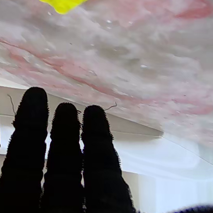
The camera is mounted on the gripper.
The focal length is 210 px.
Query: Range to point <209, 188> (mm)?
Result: About 710 mm.
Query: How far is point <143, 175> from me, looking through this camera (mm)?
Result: About 595 mm.
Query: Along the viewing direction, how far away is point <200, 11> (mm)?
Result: About 171 mm.
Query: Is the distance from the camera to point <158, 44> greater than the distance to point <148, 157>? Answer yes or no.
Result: No.
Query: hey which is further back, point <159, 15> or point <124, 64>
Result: Point <124, 64>.
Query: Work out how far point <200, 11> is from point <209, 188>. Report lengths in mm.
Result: About 660 mm.
